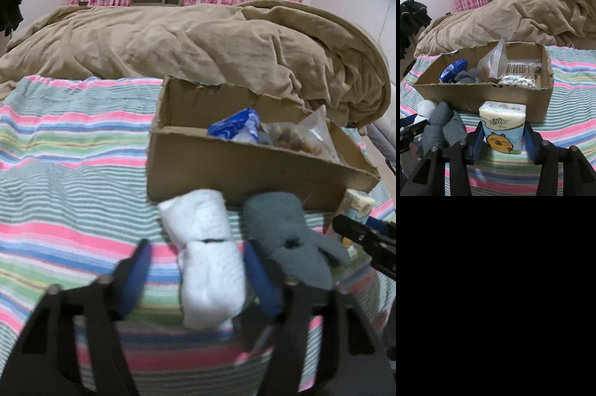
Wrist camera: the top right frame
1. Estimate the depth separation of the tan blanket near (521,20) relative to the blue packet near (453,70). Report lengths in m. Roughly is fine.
0.06 m
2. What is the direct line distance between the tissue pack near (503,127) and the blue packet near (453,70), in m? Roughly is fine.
0.15 m
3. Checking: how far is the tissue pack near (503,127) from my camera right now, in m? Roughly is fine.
0.10 m
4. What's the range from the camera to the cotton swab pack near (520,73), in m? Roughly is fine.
0.14 m
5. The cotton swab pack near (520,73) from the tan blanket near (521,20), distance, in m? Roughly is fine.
0.23 m
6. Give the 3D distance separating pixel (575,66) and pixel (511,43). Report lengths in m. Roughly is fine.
0.18 m
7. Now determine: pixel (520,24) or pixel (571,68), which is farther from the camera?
Pixel (520,24)
